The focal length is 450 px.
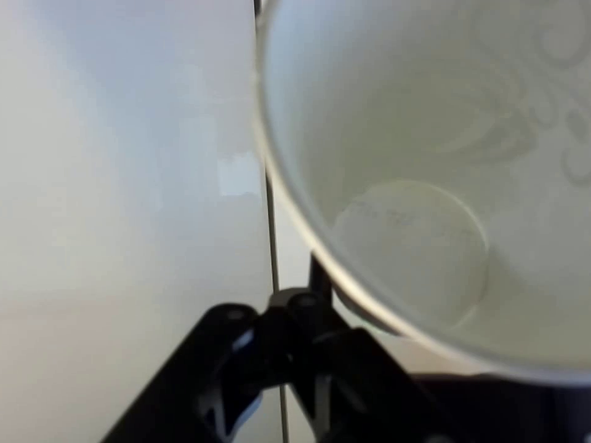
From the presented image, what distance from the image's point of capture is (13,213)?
53.43 inches

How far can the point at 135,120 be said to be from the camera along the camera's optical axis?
1.33m

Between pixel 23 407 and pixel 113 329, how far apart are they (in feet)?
1.25

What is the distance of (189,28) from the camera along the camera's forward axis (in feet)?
4.26

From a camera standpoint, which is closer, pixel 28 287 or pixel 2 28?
pixel 2 28

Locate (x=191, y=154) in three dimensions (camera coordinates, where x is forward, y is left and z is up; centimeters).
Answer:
(135.5, 30.5, 19.9)

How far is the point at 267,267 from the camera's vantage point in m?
1.43

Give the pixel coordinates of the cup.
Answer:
[545,215]

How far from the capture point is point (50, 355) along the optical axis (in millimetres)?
1449

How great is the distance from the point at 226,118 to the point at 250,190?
22.2cm

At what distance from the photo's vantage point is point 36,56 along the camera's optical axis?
50.39 inches

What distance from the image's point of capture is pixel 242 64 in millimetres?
1325

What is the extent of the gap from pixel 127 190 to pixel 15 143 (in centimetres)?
32.0

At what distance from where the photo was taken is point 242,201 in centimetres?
138.8

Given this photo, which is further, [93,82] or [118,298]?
[118,298]

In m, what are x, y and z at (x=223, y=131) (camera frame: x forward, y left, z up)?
(1.350, 0.210, 0.266)

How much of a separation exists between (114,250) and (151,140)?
0.35 meters
